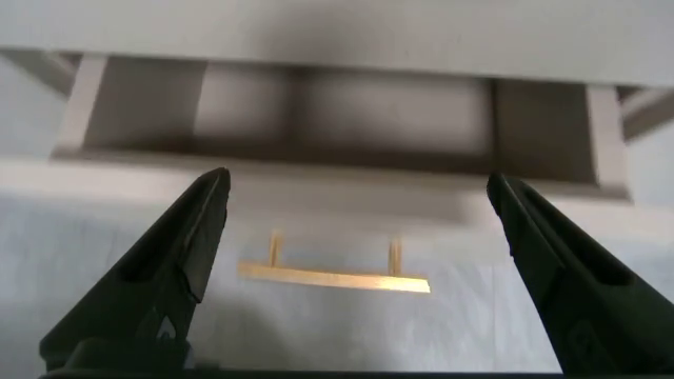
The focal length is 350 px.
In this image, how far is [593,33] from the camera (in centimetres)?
16.2

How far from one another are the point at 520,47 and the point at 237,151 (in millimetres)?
276

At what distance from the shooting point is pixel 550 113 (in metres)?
0.259

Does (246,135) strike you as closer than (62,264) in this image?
Yes

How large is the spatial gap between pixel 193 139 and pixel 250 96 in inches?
3.00

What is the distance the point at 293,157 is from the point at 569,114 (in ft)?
0.790

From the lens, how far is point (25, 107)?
0.268 meters

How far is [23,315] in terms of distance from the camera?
70.3 centimetres

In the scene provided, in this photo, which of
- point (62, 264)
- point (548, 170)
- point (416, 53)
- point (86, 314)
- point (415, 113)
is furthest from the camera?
point (62, 264)

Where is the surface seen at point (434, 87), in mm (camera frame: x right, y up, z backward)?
(106, 108, -369)

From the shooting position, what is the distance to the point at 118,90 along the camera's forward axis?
0.249 meters

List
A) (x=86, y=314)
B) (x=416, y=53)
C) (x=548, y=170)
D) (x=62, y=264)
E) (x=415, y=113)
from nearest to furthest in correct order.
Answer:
1. (x=86, y=314)
2. (x=416, y=53)
3. (x=548, y=170)
4. (x=415, y=113)
5. (x=62, y=264)

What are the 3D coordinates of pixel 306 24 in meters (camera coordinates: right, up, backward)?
(-0.014, 0.078, -0.164)

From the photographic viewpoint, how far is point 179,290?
0.269 feet

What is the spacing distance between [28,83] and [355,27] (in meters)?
0.226

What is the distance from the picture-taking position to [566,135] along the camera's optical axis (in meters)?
0.239

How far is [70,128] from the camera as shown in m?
0.224

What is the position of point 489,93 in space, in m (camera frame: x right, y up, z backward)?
(0.161, 0.100, -0.362)

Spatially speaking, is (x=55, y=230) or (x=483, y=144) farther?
(x=55, y=230)

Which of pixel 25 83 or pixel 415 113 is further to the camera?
pixel 415 113

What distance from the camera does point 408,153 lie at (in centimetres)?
35.5

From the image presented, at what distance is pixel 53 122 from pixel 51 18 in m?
0.164

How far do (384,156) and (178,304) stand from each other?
29.5 cm
